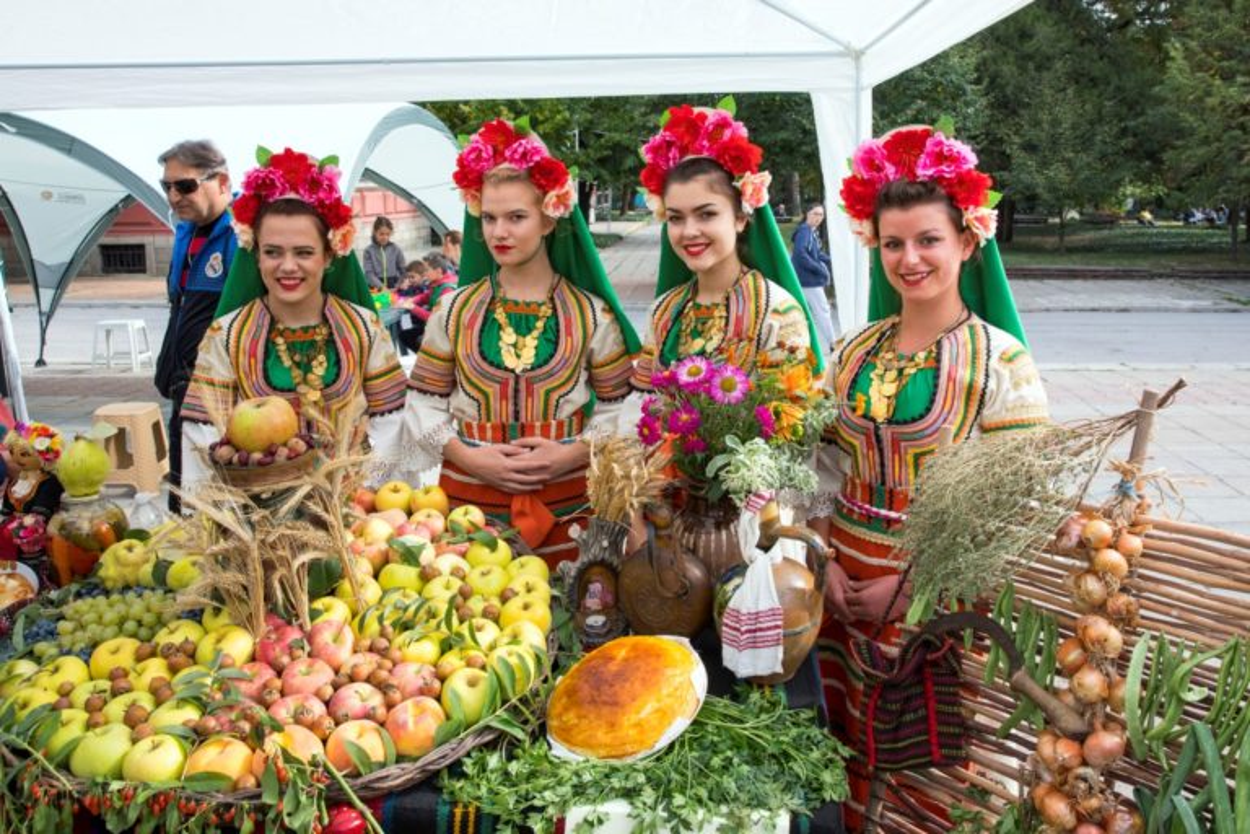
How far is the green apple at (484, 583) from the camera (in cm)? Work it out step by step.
Edge pixels: (465, 581), (508, 581)
Real span ≈ 10.4 cm
Span in pixels = 508 − 465 = 43 px
Focal length ≈ 1010 px
Distance from the camera = focal length × real span / span in pixels = 1010 × 10.4 / 43 = 244.3 cm
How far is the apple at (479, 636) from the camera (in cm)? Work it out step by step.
Edge pixels: (452, 633), (501, 633)
Real span ≈ 10.5 cm
Span in pixels = 501 − 452 = 49 px
Distance from the camera = focal length × real span / span in pixels = 1010 × 10.5 / 49 = 216.4 cm
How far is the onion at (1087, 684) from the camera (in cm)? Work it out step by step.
Edge pixels: (1089, 664), (1089, 704)
Real span ≈ 6.4 cm
Span in pixels = 704 − 664 = 40 px
Distance from the camera = focal length × real span / span in pixels = 1010 × 6.4 / 40 = 161.6 cm
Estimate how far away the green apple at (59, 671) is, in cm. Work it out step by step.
Edge pixels: (38, 686), (84, 661)
Real span ≈ 10.7 cm
Span in pixels = √((84 − 38)² + (686 − 661)²) = 52 px
Distance from the camera = focal length × real span / span in pixels = 1010 × 10.7 / 52 = 207.8 cm
